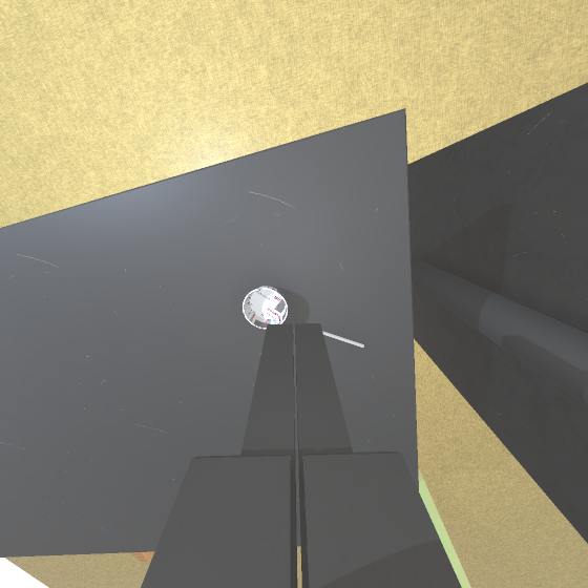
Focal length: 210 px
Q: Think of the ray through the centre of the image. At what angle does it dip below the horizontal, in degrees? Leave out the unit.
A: 68
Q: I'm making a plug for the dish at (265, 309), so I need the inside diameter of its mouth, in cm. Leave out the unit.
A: 5
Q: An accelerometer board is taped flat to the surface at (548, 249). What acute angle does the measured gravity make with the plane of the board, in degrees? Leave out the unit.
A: 0
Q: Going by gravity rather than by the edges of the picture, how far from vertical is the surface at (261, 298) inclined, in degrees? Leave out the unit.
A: 90
